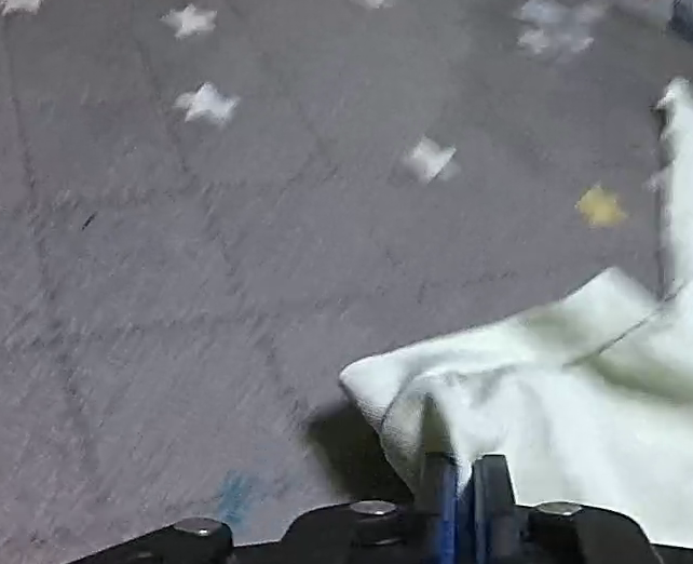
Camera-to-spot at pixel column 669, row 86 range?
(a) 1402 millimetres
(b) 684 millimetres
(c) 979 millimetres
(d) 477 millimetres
d
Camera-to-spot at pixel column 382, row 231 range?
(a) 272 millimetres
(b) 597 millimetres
a
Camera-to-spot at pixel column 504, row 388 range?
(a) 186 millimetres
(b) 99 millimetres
a
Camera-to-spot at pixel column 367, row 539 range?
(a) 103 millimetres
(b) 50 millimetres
a
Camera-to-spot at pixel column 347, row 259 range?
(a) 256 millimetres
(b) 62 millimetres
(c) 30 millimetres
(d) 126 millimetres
a
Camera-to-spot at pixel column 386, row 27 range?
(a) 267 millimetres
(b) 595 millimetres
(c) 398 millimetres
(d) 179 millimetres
c
